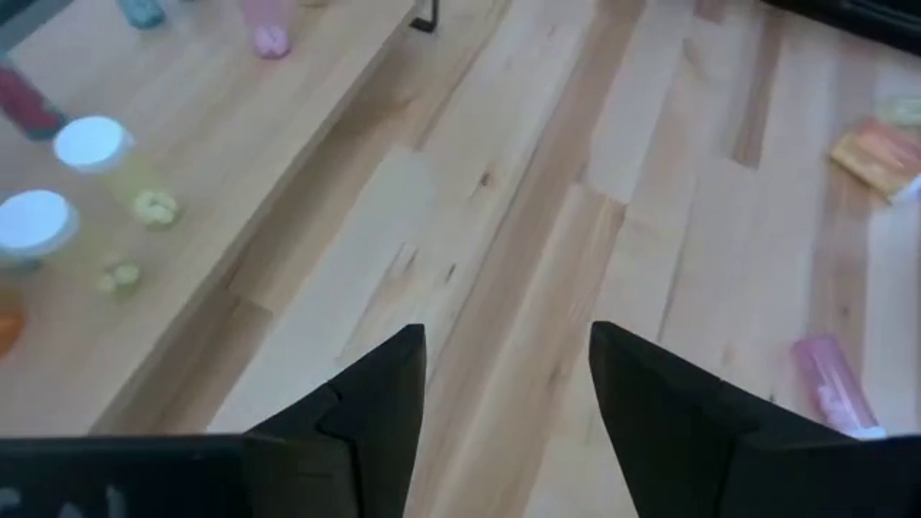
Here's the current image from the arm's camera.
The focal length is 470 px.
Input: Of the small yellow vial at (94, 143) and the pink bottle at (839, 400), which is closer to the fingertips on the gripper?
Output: The small yellow vial.
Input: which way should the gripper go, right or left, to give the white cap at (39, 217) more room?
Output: Right.
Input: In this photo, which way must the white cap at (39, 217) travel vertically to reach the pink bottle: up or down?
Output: Down.
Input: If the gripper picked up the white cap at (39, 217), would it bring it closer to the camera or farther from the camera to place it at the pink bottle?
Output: Farther.
